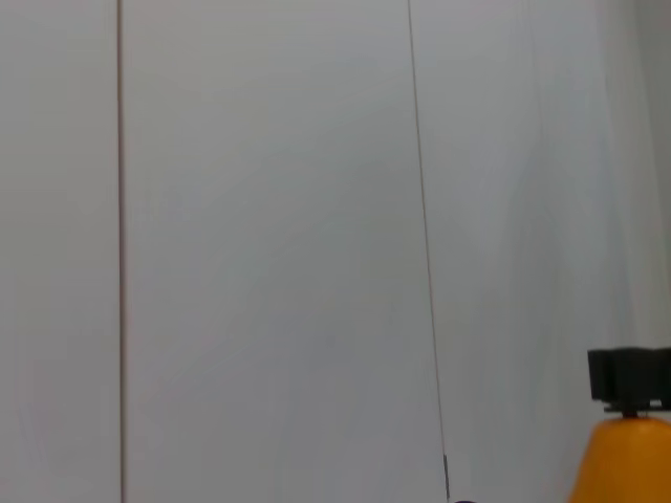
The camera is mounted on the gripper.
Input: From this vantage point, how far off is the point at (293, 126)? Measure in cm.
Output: 55.3
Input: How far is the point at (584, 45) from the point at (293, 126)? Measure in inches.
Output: 34.9
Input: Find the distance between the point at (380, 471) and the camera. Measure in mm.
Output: 585
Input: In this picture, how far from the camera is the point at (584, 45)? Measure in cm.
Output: 121.7
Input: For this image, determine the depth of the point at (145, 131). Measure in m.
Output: 0.437
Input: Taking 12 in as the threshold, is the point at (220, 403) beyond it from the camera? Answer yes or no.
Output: yes
